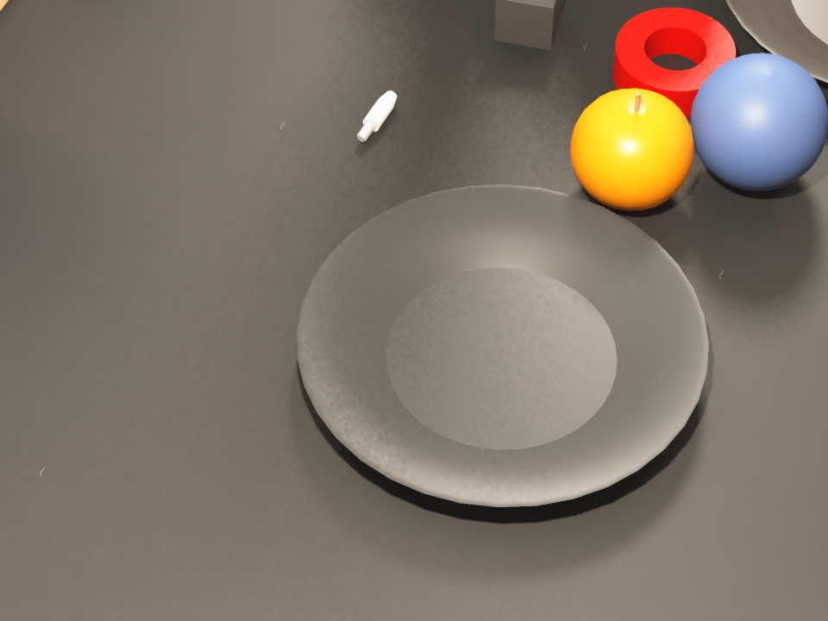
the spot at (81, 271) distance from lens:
105.4 centimeters.
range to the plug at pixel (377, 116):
110.7 centimeters.
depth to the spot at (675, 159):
104.4 centimeters.
